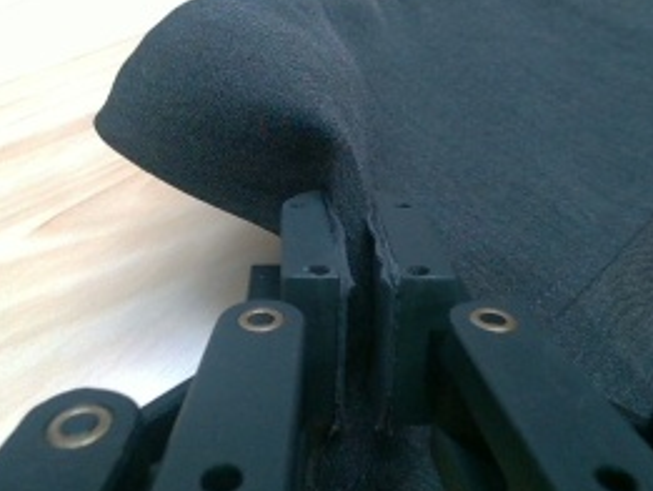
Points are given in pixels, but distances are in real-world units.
Operator: Give an estimate of the distance between pixel (634, 156) and pixel (506, 214). No need to be exact.
Robot: Roughly 6 cm in a straight line.
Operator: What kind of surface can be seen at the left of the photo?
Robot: A light wood-grain surface
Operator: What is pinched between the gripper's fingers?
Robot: A fold of dark fabric
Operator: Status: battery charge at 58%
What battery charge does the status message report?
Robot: The battery charge is reported as 58%.
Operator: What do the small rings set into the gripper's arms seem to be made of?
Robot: They seem to be made of metal.
Operator: Straight-line distance, pixel (306, 186) to the spot located at (591, 134)? No need to be exact.
Robot: Roughly 13 cm.
Operator: what is distance of the spot located at (591, 134) to the camera
No need to be exact.
Robot: About 20 cm from the camera.
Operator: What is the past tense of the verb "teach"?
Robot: Taught
